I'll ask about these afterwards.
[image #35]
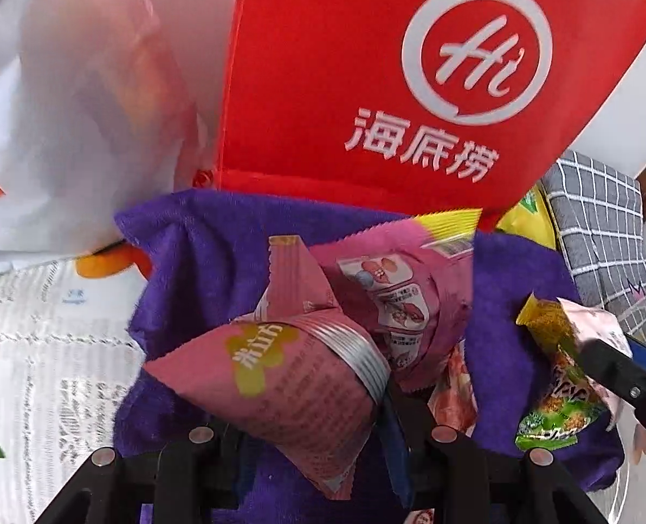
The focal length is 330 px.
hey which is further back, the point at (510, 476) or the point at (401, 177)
The point at (401, 177).
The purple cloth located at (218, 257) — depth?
Roughly 7.0in.
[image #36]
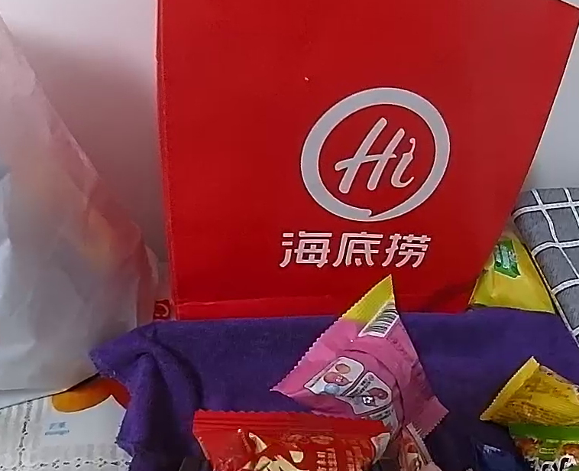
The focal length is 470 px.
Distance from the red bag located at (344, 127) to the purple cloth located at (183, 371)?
Roughly 6.8in.
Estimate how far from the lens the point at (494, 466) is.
Roughly 9.1in.
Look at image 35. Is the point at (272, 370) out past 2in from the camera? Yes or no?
Yes.
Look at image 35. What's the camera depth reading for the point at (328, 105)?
Roughly 5.8in.
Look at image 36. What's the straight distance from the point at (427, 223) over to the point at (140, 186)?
Roughly 8.6in.
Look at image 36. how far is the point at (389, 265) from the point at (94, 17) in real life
Roughly 10.5in.
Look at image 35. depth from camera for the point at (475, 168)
Roughly 7.4in.
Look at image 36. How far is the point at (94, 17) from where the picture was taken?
Roughly 11.2in.
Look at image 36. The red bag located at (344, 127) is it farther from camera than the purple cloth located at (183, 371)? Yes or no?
No.
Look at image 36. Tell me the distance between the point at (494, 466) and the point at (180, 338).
Roughly 8.3in.
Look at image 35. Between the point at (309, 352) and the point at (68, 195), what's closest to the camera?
The point at (309, 352).
